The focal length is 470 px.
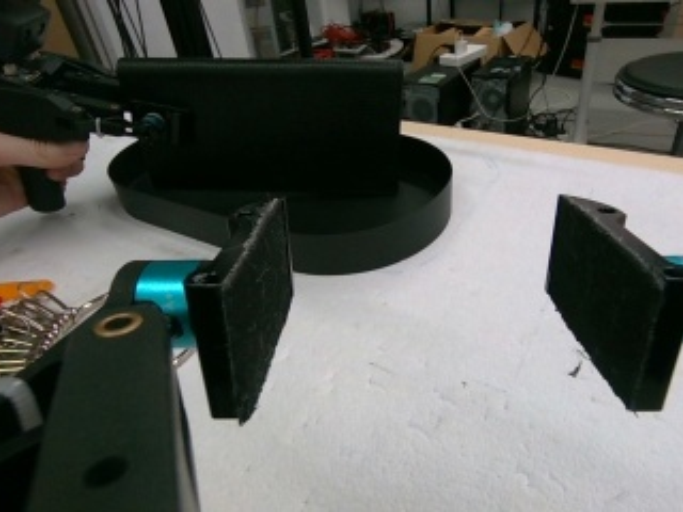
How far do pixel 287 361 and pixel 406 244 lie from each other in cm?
10.2

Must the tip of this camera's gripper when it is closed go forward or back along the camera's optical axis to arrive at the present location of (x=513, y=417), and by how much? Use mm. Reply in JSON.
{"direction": "forward", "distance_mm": 78}

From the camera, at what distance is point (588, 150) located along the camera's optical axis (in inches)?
15.52

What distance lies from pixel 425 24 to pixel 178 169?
10.794ft

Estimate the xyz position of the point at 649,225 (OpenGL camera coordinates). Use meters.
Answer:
(0.201, 0.020, -0.283)

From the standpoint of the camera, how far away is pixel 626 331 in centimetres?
7.8

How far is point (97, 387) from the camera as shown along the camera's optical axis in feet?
0.196

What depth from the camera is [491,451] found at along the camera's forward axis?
17.9cm

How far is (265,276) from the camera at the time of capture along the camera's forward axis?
9.3 cm

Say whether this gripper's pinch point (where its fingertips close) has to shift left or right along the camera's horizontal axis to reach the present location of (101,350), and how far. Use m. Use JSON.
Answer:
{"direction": "left", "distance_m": 0.052}

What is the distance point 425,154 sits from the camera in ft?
1.180

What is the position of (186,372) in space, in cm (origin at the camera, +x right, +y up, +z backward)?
(-7.6, -5.8, -23.8)

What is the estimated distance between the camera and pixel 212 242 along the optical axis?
1.074 ft

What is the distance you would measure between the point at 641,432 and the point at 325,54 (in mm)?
2939

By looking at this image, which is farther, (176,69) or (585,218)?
(176,69)

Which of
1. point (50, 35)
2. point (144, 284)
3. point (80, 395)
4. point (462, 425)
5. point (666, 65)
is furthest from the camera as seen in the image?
point (50, 35)

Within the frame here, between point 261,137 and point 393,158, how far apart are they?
0.098m

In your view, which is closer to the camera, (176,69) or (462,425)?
(462,425)

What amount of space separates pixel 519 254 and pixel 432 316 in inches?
3.02

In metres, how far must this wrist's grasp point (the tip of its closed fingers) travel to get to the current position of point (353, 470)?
0.107

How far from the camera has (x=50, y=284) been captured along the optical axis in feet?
1.030

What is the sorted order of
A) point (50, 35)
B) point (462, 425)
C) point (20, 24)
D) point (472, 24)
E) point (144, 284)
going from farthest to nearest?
1. point (472, 24)
2. point (50, 35)
3. point (20, 24)
4. point (462, 425)
5. point (144, 284)

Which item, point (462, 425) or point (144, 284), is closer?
point (144, 284)

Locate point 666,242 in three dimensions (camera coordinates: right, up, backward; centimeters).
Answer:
(20.1, 0.9, -26.8)

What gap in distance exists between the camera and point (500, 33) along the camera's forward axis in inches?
88.84

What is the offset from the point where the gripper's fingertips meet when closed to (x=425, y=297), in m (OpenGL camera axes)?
(0.028, -0.017, -0.146)
